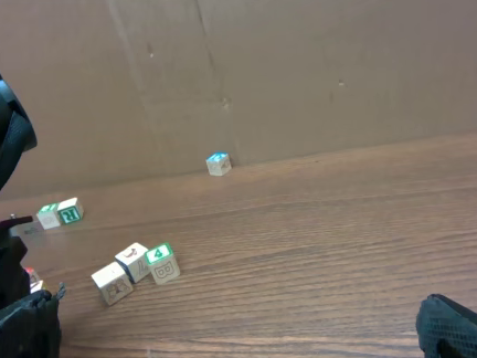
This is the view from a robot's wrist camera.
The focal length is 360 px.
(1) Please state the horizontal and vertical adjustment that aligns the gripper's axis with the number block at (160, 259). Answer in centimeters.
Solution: Go 9.8 cm to the left and 17.3 cm down.
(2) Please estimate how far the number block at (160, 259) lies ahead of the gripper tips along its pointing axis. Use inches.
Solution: Around 9.9 in forward.
